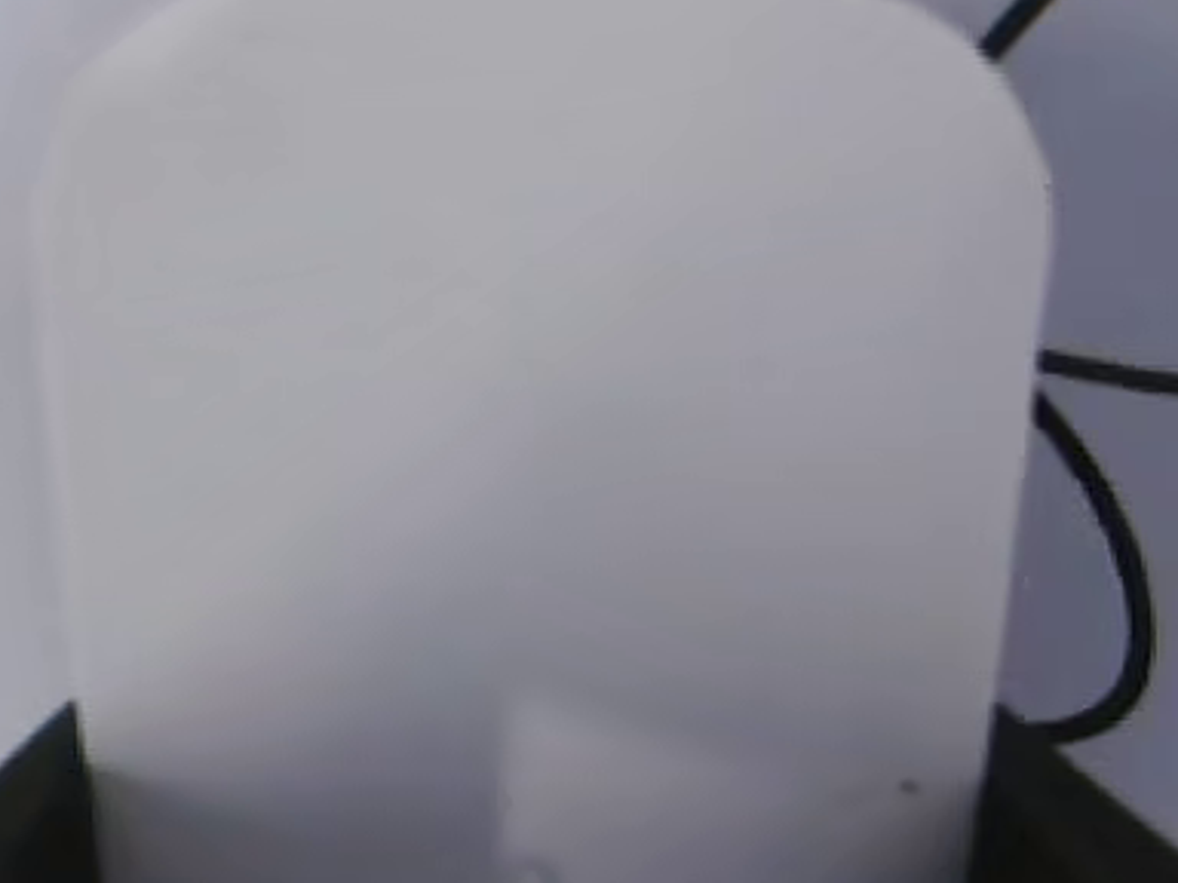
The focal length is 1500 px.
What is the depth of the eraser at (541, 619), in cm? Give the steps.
Actual span ≈ 6.1 cm
Opposite edges: (69, 619), (1004, 619)
Span in pixels = 1004 - 69 = 935 px
Distance = focal length · actual span / span in pixels = 1500 · 6.1 / 935 = 9.8 cm
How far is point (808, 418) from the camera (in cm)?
9.4
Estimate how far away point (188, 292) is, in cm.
9.2
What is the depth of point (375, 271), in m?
0.09
